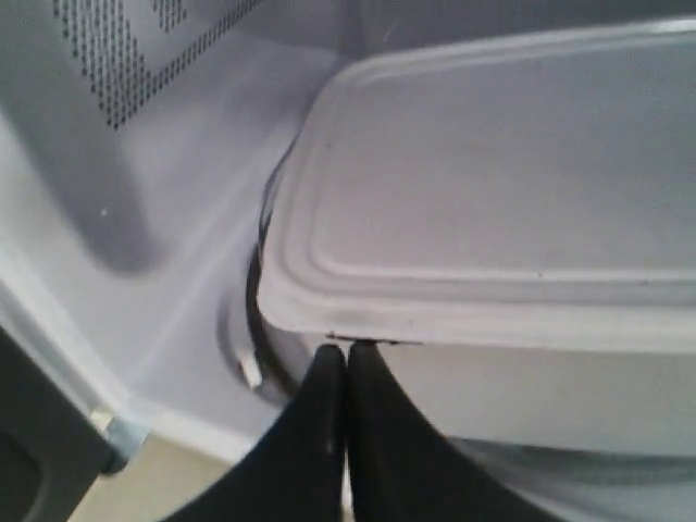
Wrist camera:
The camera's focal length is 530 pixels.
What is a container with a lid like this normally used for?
Storing food
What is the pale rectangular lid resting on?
The container
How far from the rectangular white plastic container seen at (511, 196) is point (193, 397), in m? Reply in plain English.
It comes to 0.134 m.
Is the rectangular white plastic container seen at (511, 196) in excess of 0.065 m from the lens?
yes
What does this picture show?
A blurry close-up of a dark gripper at the edge of a pale lidded container, inside what looks like a microwave with small holes in its wall.
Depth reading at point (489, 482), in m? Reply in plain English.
0.068 m from the camera.
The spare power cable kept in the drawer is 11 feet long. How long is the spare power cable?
The spare power cable is 11 feet long.
